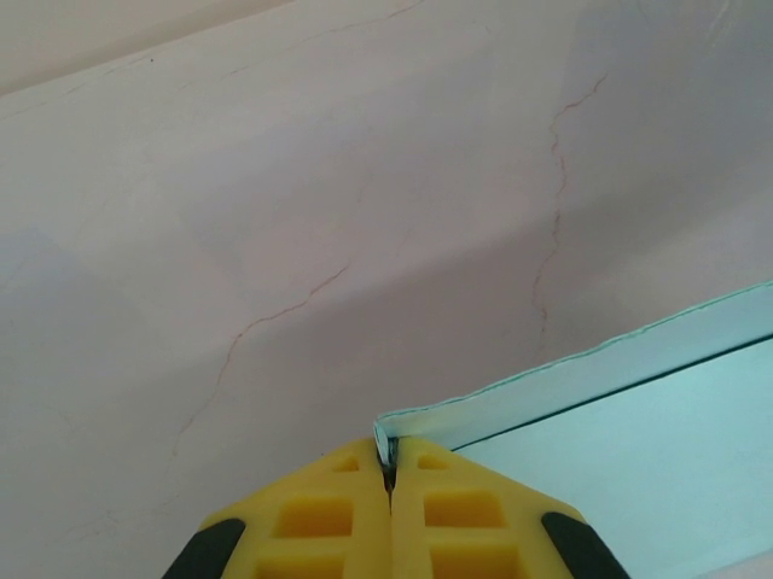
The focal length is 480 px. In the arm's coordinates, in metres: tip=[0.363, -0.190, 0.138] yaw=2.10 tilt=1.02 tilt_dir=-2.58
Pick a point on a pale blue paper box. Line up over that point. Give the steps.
Pale blue paper box: pixel (628, 446)
Where the gripper would land: (412, 531)
Gap right in the image ≈ 0.076 m
Gap up in the image ≈ 0.021 m
Image right, in the arm's axes = (cos(yaw), sin(yaw)) = (cos(2.10), sin(2.10)) = (-0.505, 0.863)
Image up, in the arm's axes = (-sin(yaw), cos(yaw)) = (-0.863, -0.505)
Move = gap right * image right + gap up * image up = 0.076 * (-0.505, 0.863) + 0.021 * (-0.863, -0.505) = (-0.057, 0.055) m
New position = tip + move = (0.363, -0.190) + (-0.057, 0.055) = (0.306, -0.135) m
Length of the move = sqrt((-0.057)^2 + 0.055^2) = 0.079 m
Lined up before moving (within 0.02 m)? 0.079 >= 0.02, so no
